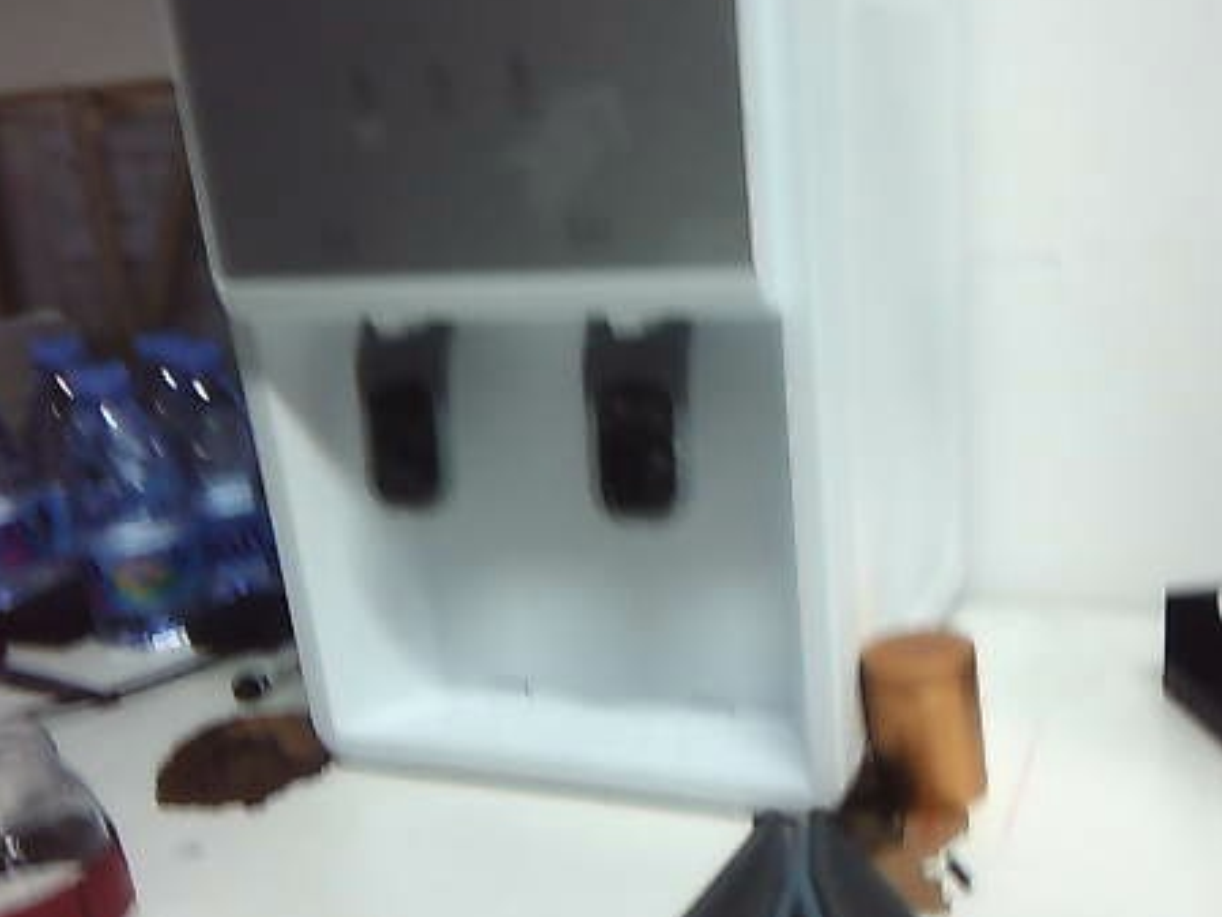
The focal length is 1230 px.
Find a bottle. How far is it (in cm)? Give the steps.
Position in the image: (137, 537)
Edge pixels: (107, 362), (154, 647)
Size in pixels = sqrt((154 - 107)**2 + (647 - 362)**2) = 289 px
Physical size ~ 16.7 cm
Distance from the camera = focal length * physical size / size in pixels = 1230 * 16.7 / 289 = 71.1 cm
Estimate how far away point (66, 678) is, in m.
0.69
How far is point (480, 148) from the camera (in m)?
0.43
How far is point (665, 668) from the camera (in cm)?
54.8
